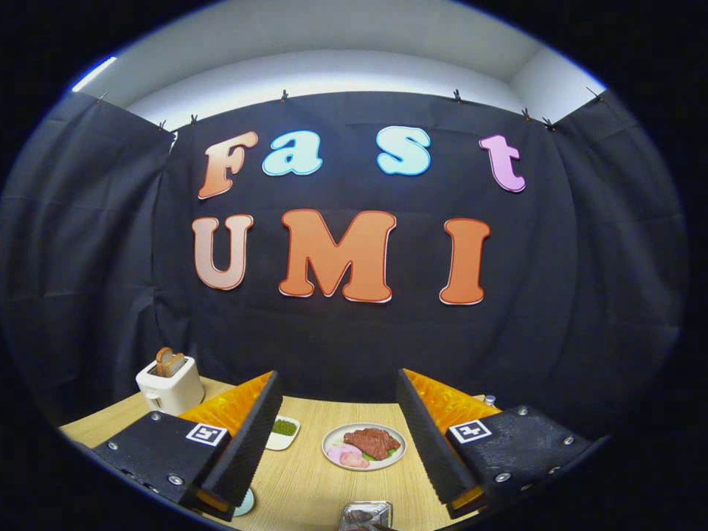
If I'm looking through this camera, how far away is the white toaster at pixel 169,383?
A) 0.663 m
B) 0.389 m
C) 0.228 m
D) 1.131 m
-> B) 0.389 m
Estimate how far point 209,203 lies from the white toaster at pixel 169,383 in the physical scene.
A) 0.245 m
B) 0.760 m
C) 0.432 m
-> B) 0.760 m
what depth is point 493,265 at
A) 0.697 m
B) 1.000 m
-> A) 0.697 m
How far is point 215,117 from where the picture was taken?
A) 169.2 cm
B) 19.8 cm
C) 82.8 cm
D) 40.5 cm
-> C) 82.8 cm
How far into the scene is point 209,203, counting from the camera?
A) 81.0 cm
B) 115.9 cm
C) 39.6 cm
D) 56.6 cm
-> A) 81.0 cm
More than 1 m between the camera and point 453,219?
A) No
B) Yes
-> A) No
